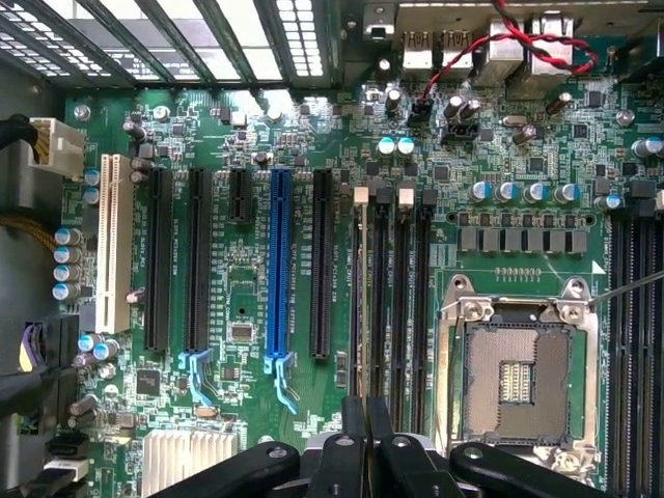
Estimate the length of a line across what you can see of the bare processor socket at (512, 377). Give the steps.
True span ≈ 7.6 cm
Endpoints: (439, 376), (597, 379)
Span in pixels = √((597 − 439)² + (379 − 376)²) = 158 px
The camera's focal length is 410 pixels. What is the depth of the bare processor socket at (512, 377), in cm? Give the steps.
Depth = focal length × true span ÷ span in pixels = 410 × 7.6 ÷ 158 = 19.7 cm
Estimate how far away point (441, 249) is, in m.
0.200
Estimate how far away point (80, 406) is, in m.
0.196
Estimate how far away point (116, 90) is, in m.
0.209
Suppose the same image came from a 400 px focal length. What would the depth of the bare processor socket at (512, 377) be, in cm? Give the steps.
Depth = focal length × true span ÷ span in pixels = 400 × 7.6 ÷ 158 = 19.2 cm
